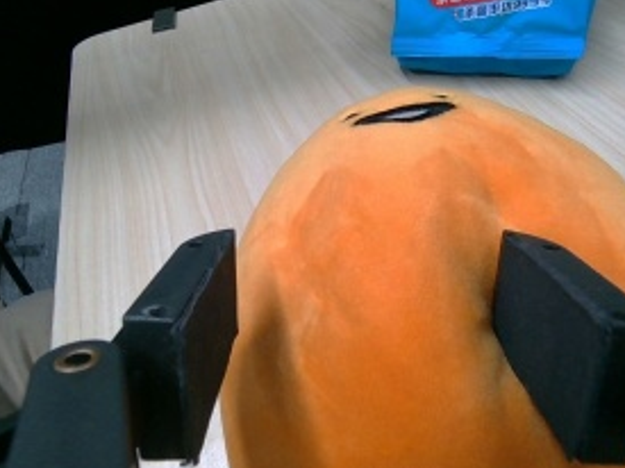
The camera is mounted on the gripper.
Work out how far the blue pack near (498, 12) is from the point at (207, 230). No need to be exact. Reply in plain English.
Around 20 cm, point to point.

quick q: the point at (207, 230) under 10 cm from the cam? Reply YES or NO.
NO

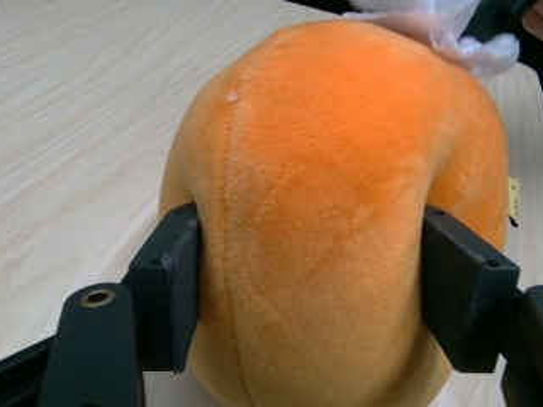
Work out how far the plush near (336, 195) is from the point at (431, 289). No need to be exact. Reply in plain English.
Around 3 cm, point to point.

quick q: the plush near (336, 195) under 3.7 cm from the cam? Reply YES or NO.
NO

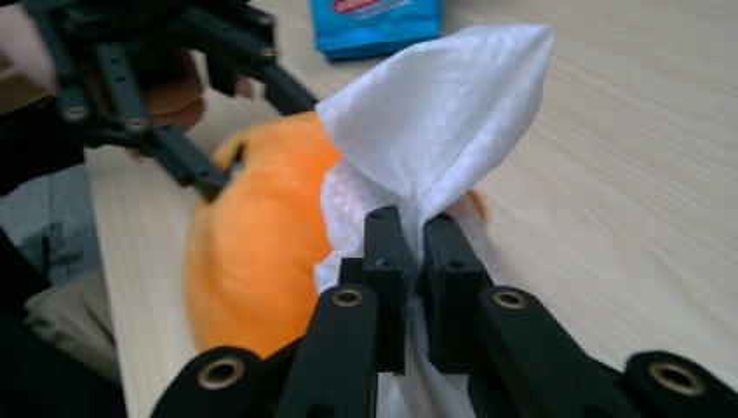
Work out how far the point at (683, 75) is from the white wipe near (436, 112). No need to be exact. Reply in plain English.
Around 27 cm, point to point.

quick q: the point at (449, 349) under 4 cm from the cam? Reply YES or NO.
NO

